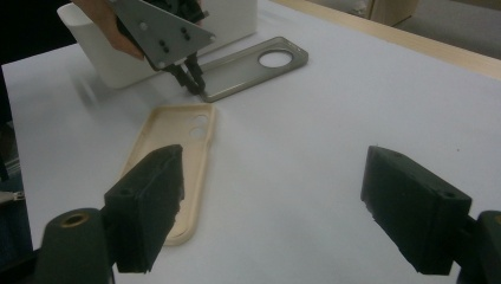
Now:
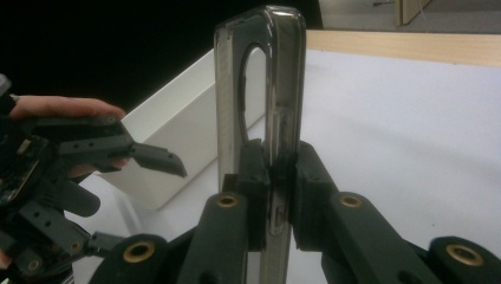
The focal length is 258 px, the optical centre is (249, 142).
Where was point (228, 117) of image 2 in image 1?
out of view
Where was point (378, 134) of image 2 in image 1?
[321, 71]
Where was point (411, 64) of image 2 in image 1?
[360, 35]
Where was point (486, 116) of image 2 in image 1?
[395, 75]
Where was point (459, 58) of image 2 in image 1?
[392, 43]
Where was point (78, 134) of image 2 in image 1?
out of view
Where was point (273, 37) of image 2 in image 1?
moved
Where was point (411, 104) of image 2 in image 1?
[351, 59]
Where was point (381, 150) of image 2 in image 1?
[320, 81]
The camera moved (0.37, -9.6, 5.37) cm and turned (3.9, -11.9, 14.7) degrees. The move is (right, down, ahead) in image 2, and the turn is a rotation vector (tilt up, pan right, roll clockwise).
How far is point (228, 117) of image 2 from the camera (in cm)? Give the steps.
Same point in image 1: out of view, so can't triangulate
Estimated depth ≈ 12.8 cm
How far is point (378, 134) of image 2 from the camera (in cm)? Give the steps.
Same point in image 1: (321, 71)
Lens distortion: small
With the camera's turn undone = (321, 71) rotated by (-3.9, 11.9, -14.7) degrees = (360, 61)
Shift in y = 61 - 134 = -73 px
Pixels from centre = 61 - 142 = -81 px
Depth = (focal length × move down - pixels from centre × move ahead) / shift = (258 × (-9.6) - (-81) × 5.37) / (-73) = (-2476.8 - (-434.97)) / (-73) = -2041.83 / (-73) = 28.0 cm
